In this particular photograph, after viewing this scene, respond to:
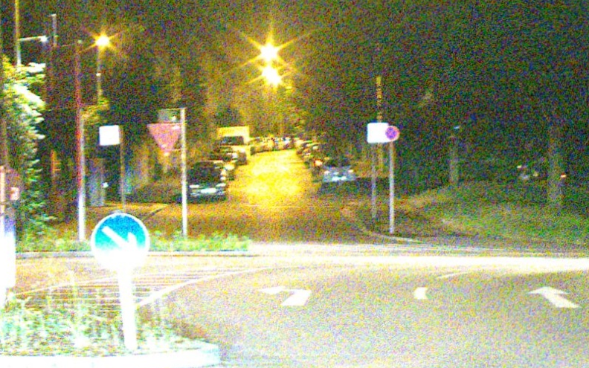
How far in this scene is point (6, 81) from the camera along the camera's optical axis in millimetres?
59775

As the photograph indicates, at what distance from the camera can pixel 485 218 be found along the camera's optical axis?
72.6 metres

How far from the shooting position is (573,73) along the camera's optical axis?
73.0m

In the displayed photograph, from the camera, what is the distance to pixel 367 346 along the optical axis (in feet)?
69.2

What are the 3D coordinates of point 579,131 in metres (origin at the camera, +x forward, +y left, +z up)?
(74.99, -8.35, 1.52)

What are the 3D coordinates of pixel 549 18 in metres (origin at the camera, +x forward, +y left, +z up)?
(73.14, -7.27, 4.70)

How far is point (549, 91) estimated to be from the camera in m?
78.3

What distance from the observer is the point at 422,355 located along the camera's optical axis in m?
20.3

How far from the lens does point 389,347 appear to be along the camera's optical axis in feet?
69.9

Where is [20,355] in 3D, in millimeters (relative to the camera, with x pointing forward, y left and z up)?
(18378, 1984, -1236)

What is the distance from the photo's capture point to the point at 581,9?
238 ft

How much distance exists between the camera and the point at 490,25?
239 feet
